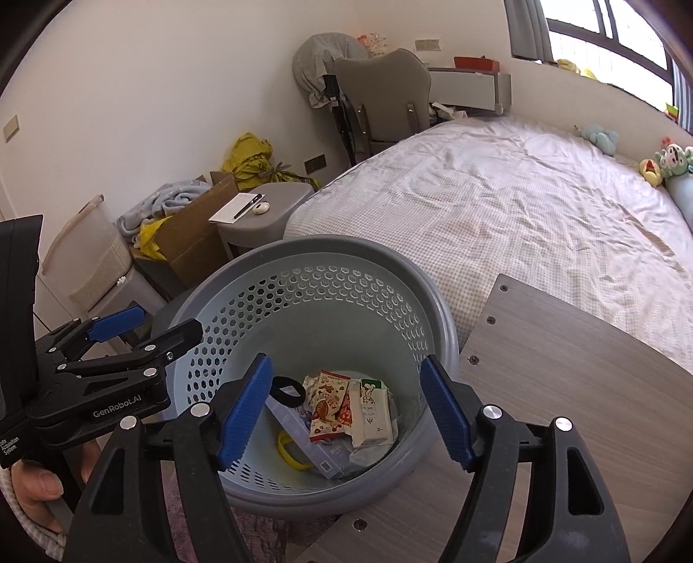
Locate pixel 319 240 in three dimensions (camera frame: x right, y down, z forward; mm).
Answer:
(-29, -53, 280)

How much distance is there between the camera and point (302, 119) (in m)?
1.303

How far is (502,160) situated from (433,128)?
0.397 metres

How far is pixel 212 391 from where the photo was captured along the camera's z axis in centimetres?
25.5

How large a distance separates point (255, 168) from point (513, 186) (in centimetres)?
107.8

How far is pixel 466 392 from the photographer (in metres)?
0.085

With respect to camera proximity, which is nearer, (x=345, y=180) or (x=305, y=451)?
(x=305, y=451)

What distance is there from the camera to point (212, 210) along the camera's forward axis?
34.31 inches

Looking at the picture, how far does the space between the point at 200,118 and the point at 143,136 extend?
0.941 ft

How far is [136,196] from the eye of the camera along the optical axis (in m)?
0.834

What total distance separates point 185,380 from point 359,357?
25.2 centimetres

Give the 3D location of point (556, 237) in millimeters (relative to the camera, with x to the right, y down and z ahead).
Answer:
(397, -99, 383)

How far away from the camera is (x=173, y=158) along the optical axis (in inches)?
35.45

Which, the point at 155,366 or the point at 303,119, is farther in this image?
the point at 303,119

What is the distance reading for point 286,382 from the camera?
0.380 m

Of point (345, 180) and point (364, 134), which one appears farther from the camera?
point (364, 134)

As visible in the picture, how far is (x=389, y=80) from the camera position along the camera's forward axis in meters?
0.881

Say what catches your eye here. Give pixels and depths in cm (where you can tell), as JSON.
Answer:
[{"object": "wooden tabletop", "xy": [563, 368], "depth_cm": 15.6}, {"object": "black ring", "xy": [287, 388]}, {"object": "white carton", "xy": [372, 411], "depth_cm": 31.5}, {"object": "red-and-cream snack wrapper", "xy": [329, 402], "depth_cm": 35.7}, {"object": "grey perforated waste basket", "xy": [329, 244], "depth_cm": 27.9}]
